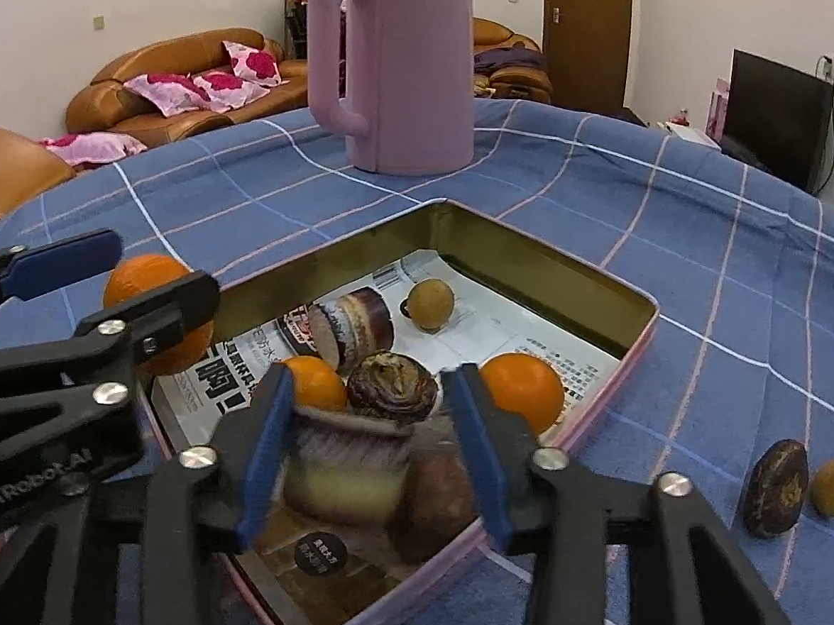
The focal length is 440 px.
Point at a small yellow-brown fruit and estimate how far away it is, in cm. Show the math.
Location: (429, 303)
Edge pixels: (413, 321), (448, 286)
Size in the image = sqrt((448 - 413)**2 + (321 - 286)**2) = 49 px
Physical size ~ 2.6 cm
Distance = focal length * physical size / size in the image = 440 * 2.6 / 49 = 23.3 cm
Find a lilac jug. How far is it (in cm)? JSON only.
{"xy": [406, 113], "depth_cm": 39.3}
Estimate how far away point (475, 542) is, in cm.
10.0
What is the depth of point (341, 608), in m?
0.11
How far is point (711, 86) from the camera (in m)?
1.86
